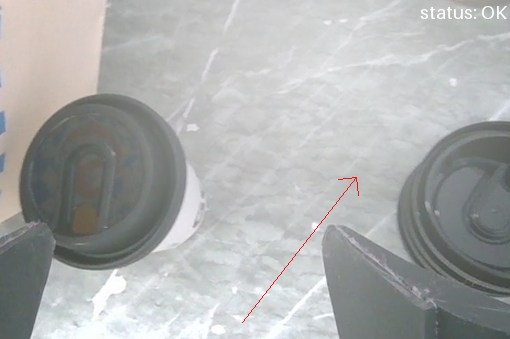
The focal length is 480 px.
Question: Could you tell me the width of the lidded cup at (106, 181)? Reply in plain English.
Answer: Maybe 85 millimetres.

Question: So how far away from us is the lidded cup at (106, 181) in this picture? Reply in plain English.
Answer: I'd estimate 224 millimetres.

